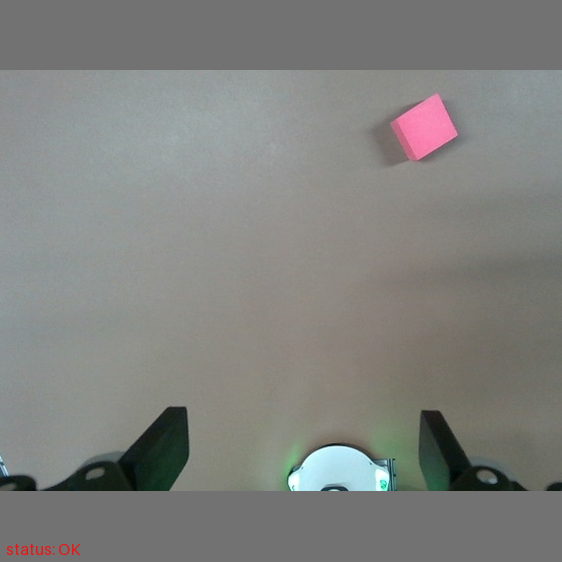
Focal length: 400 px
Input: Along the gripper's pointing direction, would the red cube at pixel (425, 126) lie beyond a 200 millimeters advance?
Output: Yes.
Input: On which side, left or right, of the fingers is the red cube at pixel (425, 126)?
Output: Right.
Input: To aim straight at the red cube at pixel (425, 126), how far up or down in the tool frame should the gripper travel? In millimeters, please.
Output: 233 millimeters up.
